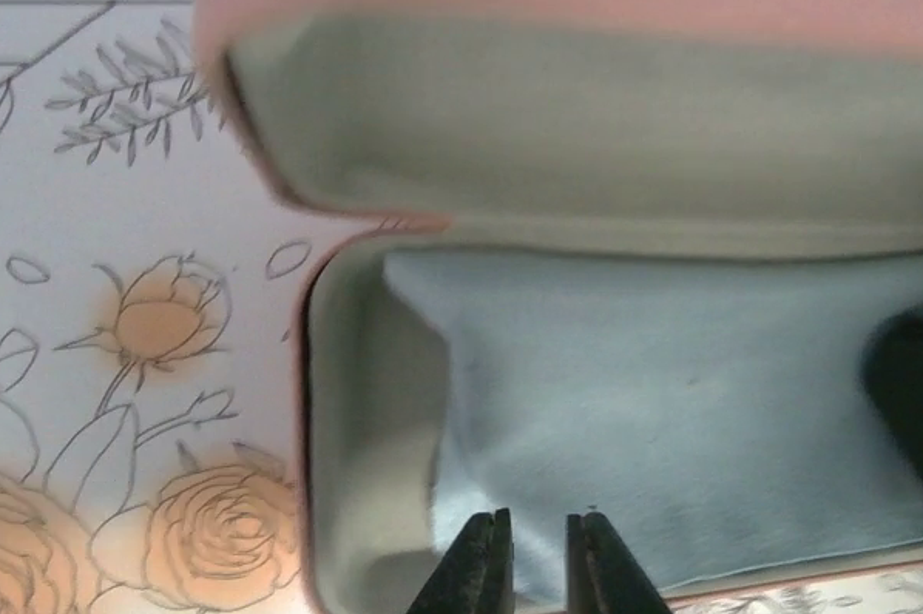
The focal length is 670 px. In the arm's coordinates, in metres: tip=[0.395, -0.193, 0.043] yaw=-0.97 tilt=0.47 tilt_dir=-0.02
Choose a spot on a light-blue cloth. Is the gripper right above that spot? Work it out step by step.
Light-blue cloth: pixel (656, 401)
Spot straight below the gripper: (501, 494)
Gap right in the picture ≈ 0.031 m
Gap up in the picture ≈ 0.014 m
Picture right, in the arm's axes = (cos(yaw), sin(yaw)) = (cos(-0.97), sin(-0.97)) = (0.565, -0.825)
Picture up, in the arm's axes = (-sin(yaw), cos(yaw)) = (0.825, 0.565)
Move = gap right × picture right + gap up × picture up = 0.031 × (0.565, -0.825) + 0.014 × (0.825, 0.565) = (0.029, -0.018) m
Target = tip + move = (0.395, -0.193) + (0.029, -0.018) = (0.424, -0.211) m
Distance to move = √(0.029² + (-0.018)²) = 0.034 m
Lined up (within 0.02 m)? 0.034 ≥ 0.02, so no
